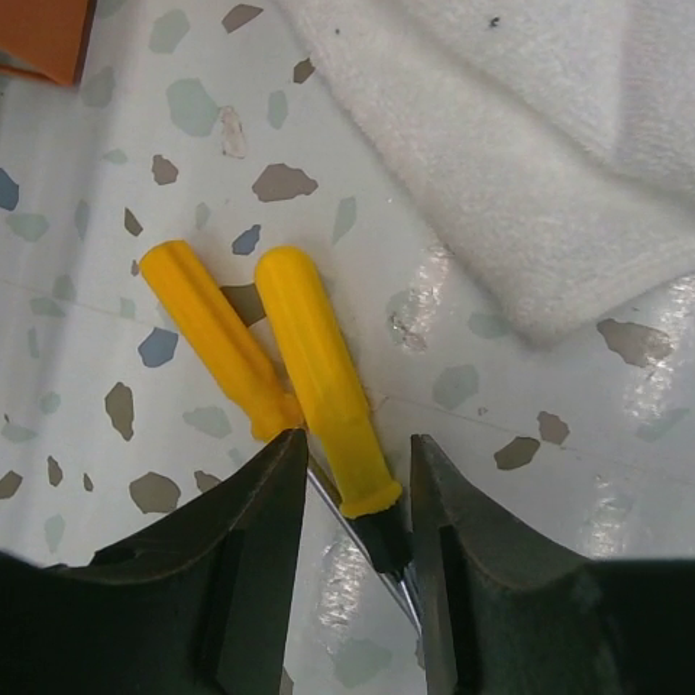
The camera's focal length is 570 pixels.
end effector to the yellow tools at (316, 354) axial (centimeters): 2.6
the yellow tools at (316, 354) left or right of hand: left
